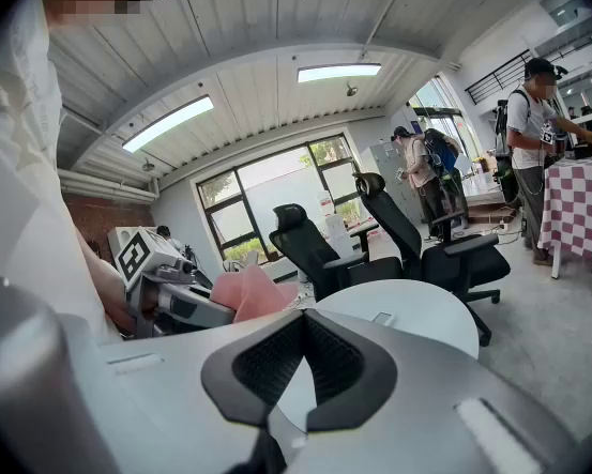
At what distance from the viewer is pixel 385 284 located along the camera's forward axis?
48.5 centimetres

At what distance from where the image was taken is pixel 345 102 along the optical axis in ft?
8.433

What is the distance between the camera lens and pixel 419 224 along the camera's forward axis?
2.792 m

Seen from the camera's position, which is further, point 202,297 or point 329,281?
point 329,281

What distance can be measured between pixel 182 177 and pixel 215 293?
346.8cm

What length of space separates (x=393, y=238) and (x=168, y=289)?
0.869 m

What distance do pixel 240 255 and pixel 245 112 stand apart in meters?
2.591

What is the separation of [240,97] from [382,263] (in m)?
2.651

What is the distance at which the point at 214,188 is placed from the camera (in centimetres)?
307.3

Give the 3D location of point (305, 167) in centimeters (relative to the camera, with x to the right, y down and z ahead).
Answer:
(19.3, -147.9, 325.4)

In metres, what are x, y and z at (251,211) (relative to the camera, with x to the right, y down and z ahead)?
(-0.909, -0.514, 3.191)

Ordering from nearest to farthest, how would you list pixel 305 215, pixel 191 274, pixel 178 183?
pixel 191 274, pixel 305 215, pixel 178 183

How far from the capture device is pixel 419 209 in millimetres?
2764

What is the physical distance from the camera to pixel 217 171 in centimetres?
297.3

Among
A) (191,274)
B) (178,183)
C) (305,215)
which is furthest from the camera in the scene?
(178,183)

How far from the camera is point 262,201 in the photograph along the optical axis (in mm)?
3211

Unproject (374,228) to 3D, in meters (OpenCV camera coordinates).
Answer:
(0.582, -0.062, 1.124)

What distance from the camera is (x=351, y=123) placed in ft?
9.937

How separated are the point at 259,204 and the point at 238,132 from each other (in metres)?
1.436

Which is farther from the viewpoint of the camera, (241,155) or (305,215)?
(241,155)

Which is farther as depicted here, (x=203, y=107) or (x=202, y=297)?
(x=203, y=107)

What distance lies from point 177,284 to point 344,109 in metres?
4.052

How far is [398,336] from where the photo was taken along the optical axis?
61mm
